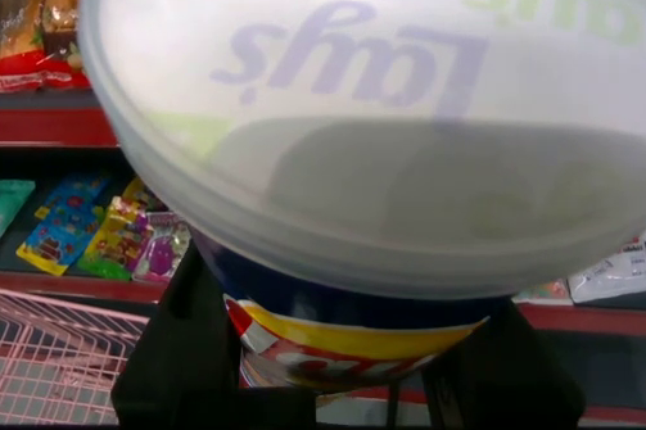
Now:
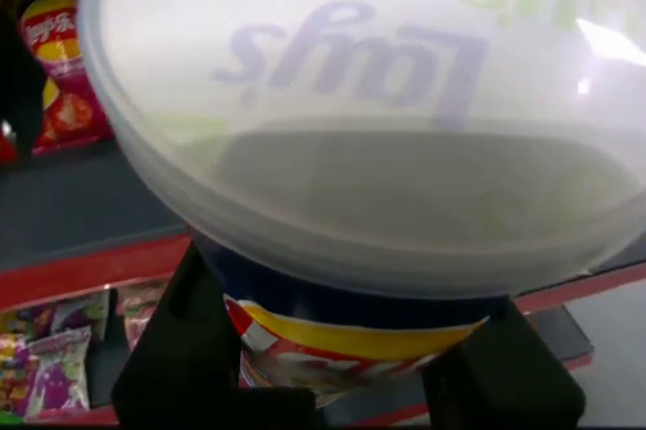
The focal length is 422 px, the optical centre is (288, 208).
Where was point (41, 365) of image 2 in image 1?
[154, 235]
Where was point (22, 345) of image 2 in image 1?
[142, 214]
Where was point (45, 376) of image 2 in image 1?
[152, 245]
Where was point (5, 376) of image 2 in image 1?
[125, 236]
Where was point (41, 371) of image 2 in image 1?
[152, 240]
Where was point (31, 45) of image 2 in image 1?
out of view
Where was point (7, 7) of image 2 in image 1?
out of view
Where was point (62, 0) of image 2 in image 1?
out of view
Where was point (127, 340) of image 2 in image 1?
hidden
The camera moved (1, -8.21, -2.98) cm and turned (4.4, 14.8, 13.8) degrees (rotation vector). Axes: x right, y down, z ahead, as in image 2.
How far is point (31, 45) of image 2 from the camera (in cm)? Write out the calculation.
Same point in image 1: out of view, so can't triangulate
Estimated depth ~ 44.6 cm
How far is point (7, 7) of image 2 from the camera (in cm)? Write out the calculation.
Same point in image 1: out of view, so can't triangulate
Estimated depth ~ 46.3 cm
